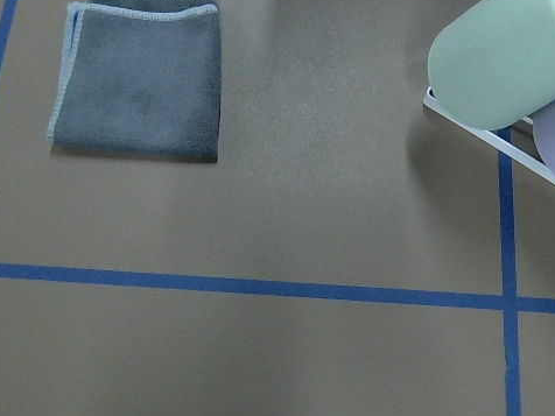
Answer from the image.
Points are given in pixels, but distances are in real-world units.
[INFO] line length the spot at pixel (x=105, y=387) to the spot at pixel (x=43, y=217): 13.0 cm
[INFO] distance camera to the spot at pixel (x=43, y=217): 39.8 cm
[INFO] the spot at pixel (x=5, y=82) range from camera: 42.4 cm
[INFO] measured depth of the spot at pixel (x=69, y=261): 39.0 cm
